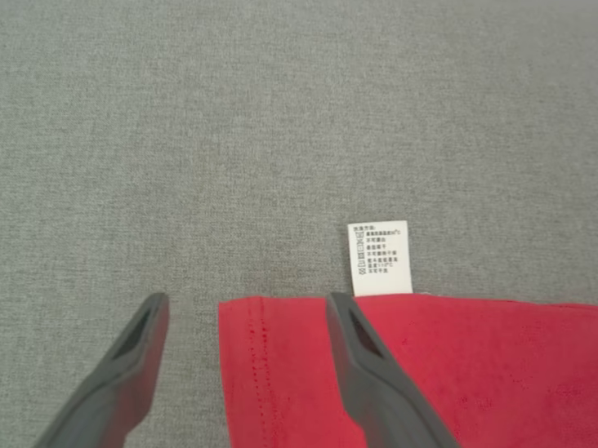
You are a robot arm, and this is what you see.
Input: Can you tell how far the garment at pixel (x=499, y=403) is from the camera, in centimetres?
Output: 15.0 cm
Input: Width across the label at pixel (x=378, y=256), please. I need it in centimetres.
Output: 2.6 cm
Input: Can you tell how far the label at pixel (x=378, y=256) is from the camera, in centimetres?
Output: 17.1 cm
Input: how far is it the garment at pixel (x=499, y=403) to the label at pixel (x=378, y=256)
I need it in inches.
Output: 2.9 in
